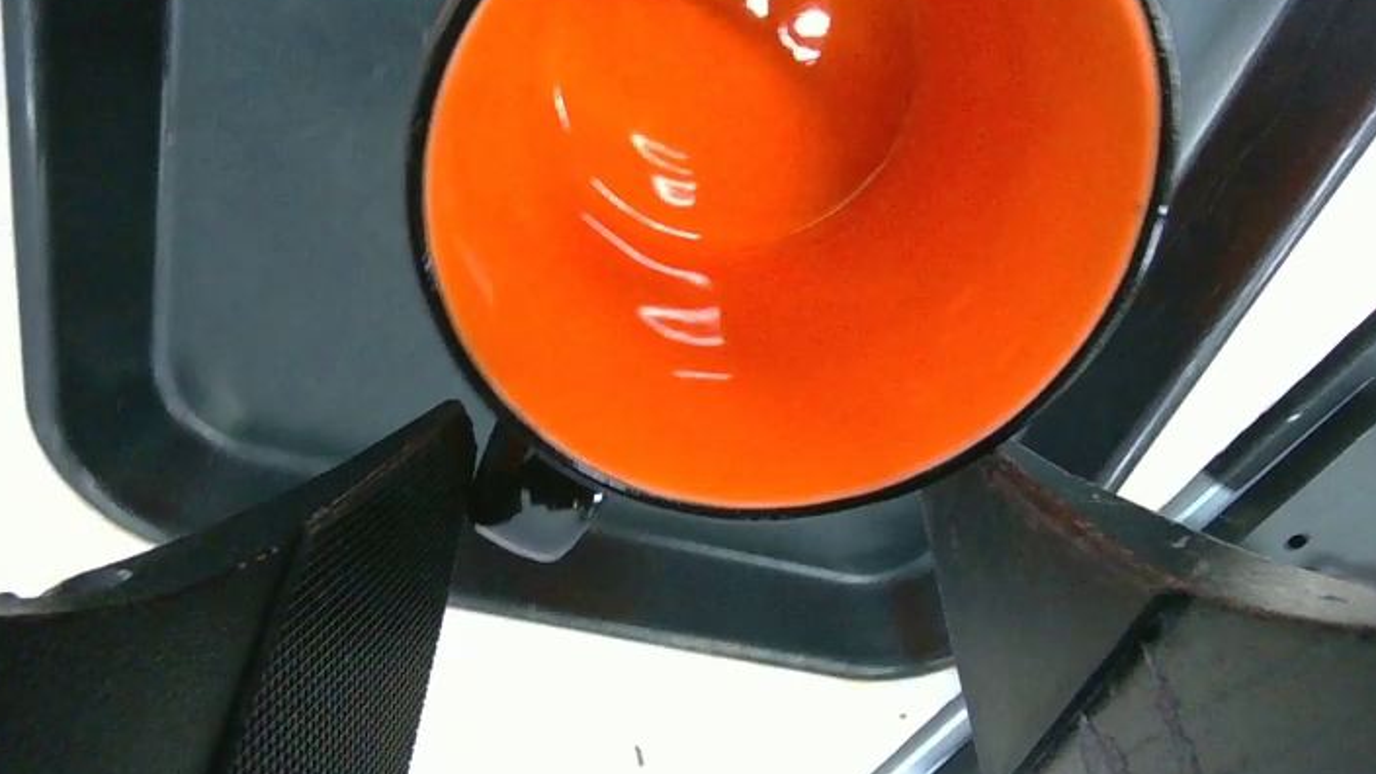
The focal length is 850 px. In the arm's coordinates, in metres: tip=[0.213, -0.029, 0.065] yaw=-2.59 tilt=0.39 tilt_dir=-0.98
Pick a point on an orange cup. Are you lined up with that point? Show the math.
Orange cup: pixel (792, 161)
Going straight down, the gripper lands at: (697, 292)
Offset right in the image: about 0.017 m
Offset up in the image: about 0.040 m
Image right, in the arm's axes = (cos(yaw), sin(yaw)) = (cos(-2.59), sin(-2.59)) = (-0.852, -0.524)
Image up, in the arm's axes = (-sin(yaw), cos(yaw)) = (0.524, -0.852)
Move = offset right * image right + offset up * image up = 0.017 * (-0.852, -0.524) + 0.040 * (0.524, -0.852) = (0.006, -0.043) m
Goal = tip + move = (0.213, -0.029) + (0.006, -0.043) = (0.219, -0.072) m
Length of the move = sqrt(0.006^2 + (-0.043)^2) = 0.043 m
Lined up (within 0.02 m)? 0.043 >= 0.02, so no
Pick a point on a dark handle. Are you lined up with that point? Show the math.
Dark handle: pixel (526, 509)
Going straight down, the gripper lands at: (697, 292)
Offset right in the image: about -0.026 m
Offset up in the image: about -0.003 m
Image right, in the arm's axes = (cos(yaw), sin(yaw)) = (cos(-2.59), sin(-2.59)) = (-0.852, -0.524)
Image up, in the arm's axes = (-sin(yaw), cos(yaw)) = (0.524, -0.852)
Move = offset right * image right + offset up * image up = -0.026 * (-0.852, -0.524) + (-0.003) * (0.524, -0.852) = (0.021, 0.016) m
Goal = tip + move = (0.213, -0.029) + (0.021, 0.016) = (0.234, -0.013) m
Length of the move = sqrt(0.021^2 + 0.016^2) = 0.026 m
Lined up (within 0.02 m)? 0.026 >= 0.02, so no
